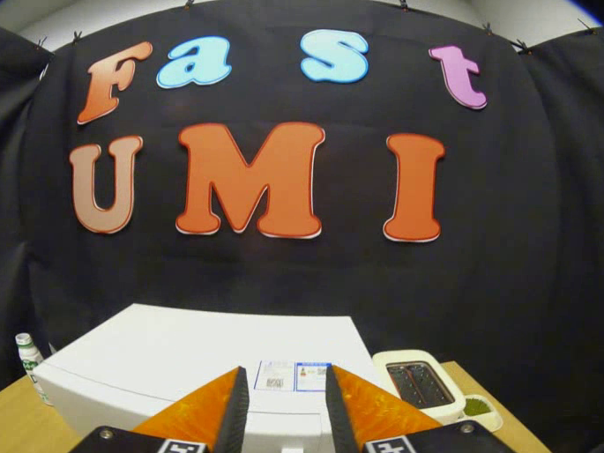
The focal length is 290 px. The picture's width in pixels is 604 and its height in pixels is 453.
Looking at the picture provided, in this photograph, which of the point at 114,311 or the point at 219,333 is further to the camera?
the point at 114,311

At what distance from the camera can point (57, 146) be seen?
2.104ft

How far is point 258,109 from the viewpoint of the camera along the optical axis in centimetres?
62.9

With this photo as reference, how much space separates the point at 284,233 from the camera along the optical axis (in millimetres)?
639

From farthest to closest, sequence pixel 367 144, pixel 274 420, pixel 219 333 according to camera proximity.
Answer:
pixel 367 144
pixel 219 333
pixel 274 420

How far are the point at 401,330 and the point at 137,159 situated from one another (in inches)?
32.71

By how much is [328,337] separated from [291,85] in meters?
0.63

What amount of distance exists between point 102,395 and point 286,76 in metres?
0.77

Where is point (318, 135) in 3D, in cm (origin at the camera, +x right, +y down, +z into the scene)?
(4.0, -23.7, 62.4)

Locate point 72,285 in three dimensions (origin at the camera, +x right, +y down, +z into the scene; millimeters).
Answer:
(-710, 191, 672)

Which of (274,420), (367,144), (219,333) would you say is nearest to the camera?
(274,420)

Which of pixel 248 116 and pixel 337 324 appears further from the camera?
pixel 248 116

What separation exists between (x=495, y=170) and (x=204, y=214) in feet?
2.46

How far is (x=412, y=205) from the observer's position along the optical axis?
24.79 inches

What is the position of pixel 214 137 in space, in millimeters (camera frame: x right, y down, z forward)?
(-200, -245, 628)

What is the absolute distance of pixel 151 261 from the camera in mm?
655

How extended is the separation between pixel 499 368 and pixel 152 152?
1.24m

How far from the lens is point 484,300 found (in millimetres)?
640

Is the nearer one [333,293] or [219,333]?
[219,333]

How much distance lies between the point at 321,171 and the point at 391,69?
0.39 meters

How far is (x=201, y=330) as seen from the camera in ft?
1.12

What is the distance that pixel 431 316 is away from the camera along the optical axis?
2.123 feet

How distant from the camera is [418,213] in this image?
631 mm
